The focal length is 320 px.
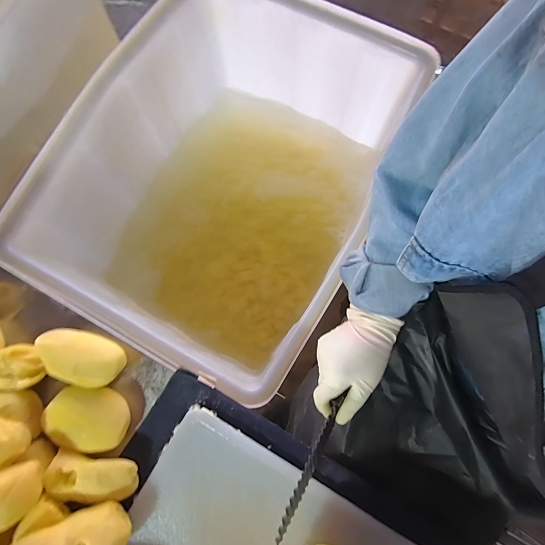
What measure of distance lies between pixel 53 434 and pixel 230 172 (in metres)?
0.857

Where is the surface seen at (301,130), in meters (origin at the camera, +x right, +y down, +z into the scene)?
(0.093, -0.448, 1.061)

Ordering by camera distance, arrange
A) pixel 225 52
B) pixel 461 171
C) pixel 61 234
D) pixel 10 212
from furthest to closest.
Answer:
pixel 225 52 > pixel 61 234 > pixel 10 212 > pixel 461 171

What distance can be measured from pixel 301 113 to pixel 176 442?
100.7cm

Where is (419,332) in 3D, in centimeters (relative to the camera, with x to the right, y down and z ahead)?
(19.2, 8.0, 41.3)

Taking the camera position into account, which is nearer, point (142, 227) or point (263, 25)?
point (263, 25)

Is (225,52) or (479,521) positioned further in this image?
(225,52)

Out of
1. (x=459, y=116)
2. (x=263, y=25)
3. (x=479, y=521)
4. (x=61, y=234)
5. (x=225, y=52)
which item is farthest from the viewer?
(x=225, y=52)

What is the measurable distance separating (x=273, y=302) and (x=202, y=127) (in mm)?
603

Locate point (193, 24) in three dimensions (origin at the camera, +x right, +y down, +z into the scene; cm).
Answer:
(-20.7, -64.8, 89.5)

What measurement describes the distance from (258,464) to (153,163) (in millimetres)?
901

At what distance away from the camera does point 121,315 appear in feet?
1.990

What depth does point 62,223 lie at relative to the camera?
2.576ft

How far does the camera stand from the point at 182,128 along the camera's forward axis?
1035 millimetres

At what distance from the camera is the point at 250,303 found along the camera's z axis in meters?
0.970

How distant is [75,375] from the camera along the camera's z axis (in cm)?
37.3

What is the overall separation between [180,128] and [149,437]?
3.015ft

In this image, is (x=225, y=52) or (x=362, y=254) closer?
(x=362, y=254)

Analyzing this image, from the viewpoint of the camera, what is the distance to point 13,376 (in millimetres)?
382

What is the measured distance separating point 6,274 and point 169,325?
47.2cm

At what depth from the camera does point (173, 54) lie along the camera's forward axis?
90.8 cm

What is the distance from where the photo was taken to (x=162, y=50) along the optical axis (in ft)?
2.900

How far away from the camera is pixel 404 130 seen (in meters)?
0.278
